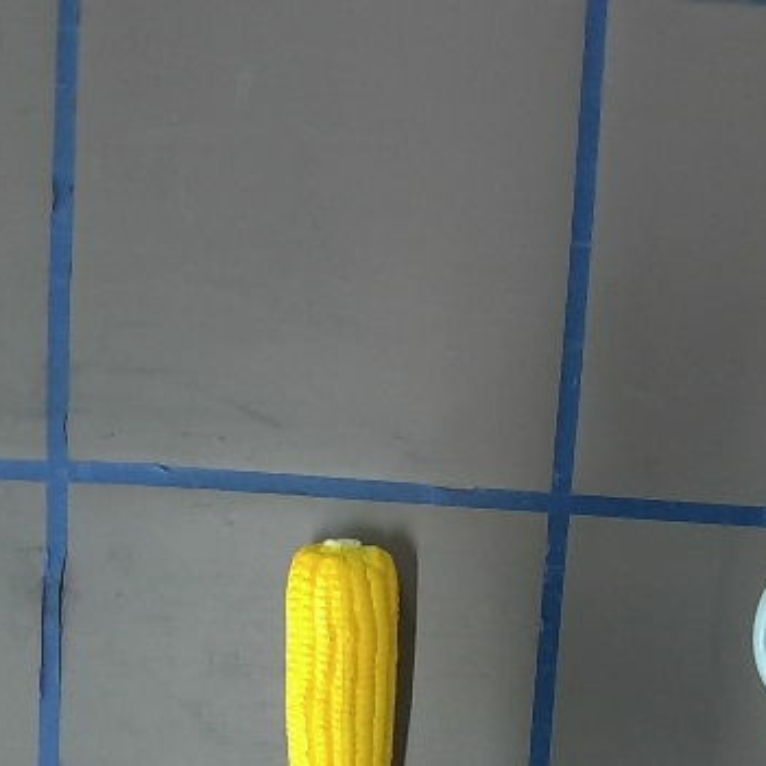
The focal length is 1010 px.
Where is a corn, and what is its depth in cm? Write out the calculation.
Pixel: (343, 590)
Edge pixels: (286, 731), (391, 731)
Apparent span = 391 - 286 = 105 px
Physical span ≈ 4.7 cm
Depth = focal length · physical span / apparent span = 1010 · 4.7 / 105 = 45.2 cm
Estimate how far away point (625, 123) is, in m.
0.47
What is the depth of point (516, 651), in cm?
49.3
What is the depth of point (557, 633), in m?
0.49
